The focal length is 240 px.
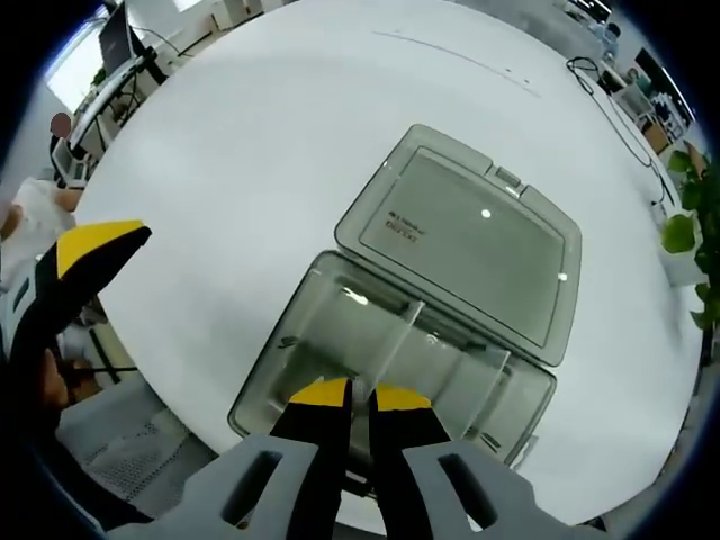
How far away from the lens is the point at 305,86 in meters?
0.21

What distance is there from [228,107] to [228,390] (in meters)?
0.31

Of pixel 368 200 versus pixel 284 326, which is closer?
pixel 284 326

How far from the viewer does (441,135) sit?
147 millimetres

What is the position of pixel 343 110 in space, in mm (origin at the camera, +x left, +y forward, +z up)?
(17, 193, 161)

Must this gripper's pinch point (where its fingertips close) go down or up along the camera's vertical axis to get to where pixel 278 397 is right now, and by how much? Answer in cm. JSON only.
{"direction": "down", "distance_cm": 2.4}

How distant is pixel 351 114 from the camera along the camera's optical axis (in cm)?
19.2

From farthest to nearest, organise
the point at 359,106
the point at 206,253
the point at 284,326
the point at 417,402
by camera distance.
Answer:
the point at 359,106 → the point at 206,253 → the point at 284,326 → the point at 417,402

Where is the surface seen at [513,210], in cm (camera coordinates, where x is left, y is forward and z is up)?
(-11.0, 14.2, 4.6)

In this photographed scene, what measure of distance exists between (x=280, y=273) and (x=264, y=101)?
0.21m

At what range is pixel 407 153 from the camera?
0.488ft

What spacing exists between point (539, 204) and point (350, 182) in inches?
5.92

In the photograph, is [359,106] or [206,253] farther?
[359,106]

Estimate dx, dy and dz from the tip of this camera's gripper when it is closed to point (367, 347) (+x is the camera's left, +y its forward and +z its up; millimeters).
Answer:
(0, 24, 15)

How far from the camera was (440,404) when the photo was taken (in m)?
0.14

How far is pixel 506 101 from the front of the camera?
19.8 centimetres

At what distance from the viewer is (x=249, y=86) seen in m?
0.21

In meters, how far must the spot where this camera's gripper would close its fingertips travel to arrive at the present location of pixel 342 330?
0.04

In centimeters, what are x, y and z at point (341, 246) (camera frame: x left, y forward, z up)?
(1.0, 12.2, 1.4)

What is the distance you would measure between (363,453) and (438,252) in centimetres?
14.4

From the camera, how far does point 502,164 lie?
17.6 cm

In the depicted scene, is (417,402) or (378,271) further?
(378,271)

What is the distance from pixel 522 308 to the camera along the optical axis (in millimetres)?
125

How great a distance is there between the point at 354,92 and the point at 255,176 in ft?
0.45

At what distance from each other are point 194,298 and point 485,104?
359 mm

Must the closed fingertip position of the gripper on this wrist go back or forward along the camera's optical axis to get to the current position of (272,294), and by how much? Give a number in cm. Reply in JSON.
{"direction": "forward", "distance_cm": 3.4}

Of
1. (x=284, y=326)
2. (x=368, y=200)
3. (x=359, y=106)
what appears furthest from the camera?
(x=359, y=106)
